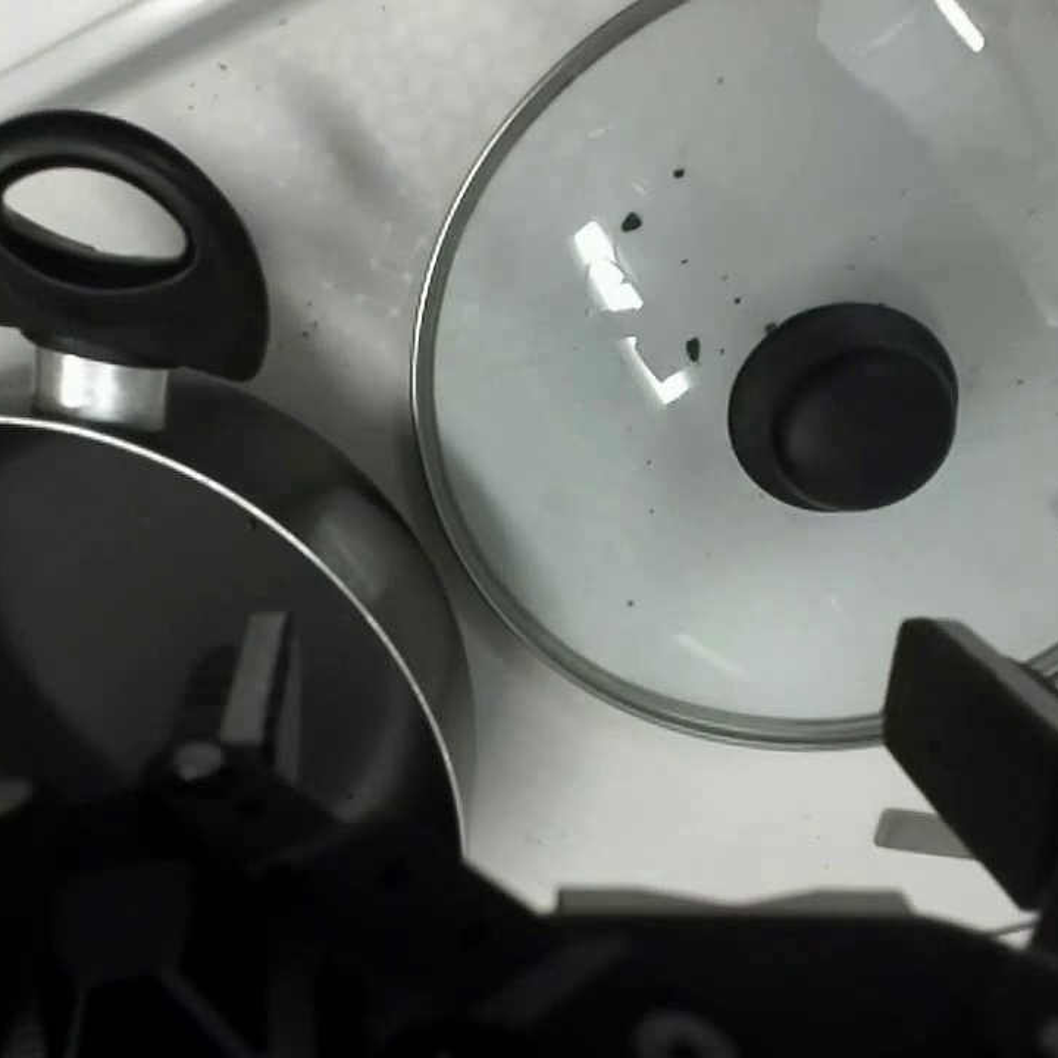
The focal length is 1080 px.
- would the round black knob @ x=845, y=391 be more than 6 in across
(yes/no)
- no
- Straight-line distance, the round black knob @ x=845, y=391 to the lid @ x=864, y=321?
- 0.9 in
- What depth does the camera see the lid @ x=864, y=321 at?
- 11.3 in
